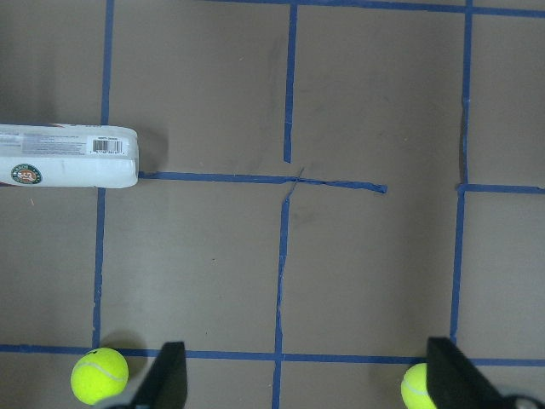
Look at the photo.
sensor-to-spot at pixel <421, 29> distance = 52.8 centimetres
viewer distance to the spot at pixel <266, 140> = 52.6 centimetres
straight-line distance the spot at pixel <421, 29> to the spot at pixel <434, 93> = 8.7 centimetres
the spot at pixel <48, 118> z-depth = 51.9 centimetres
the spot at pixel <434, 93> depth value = 53.0 centimetres
